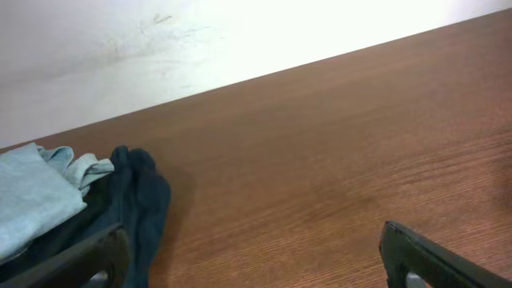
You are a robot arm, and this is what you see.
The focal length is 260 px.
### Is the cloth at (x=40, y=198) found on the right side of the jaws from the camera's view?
No.

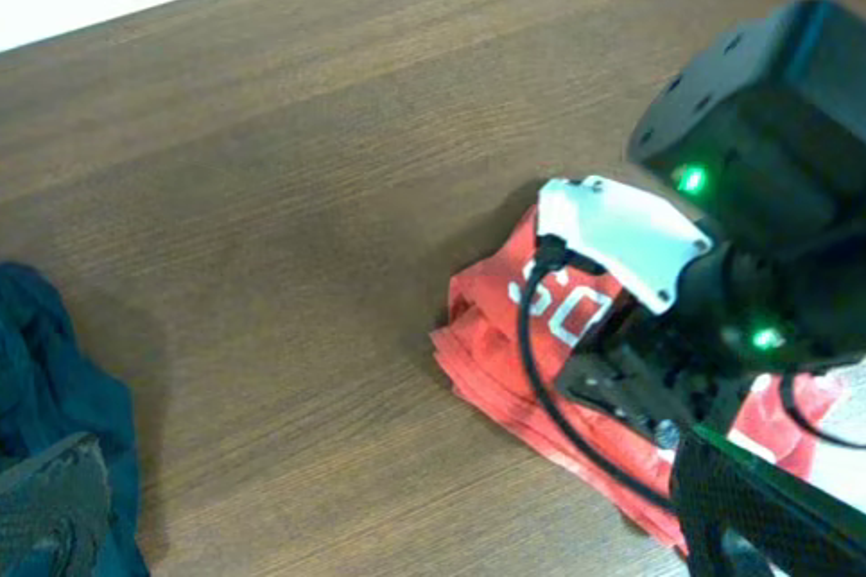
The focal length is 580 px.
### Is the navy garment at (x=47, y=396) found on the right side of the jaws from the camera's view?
No.

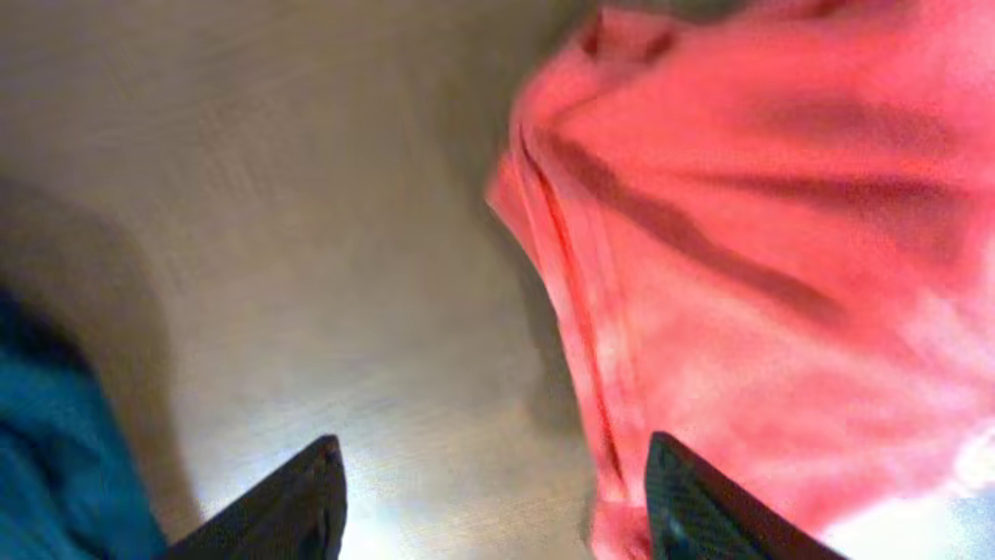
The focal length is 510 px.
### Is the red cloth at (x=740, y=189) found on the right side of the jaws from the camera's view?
Yes.

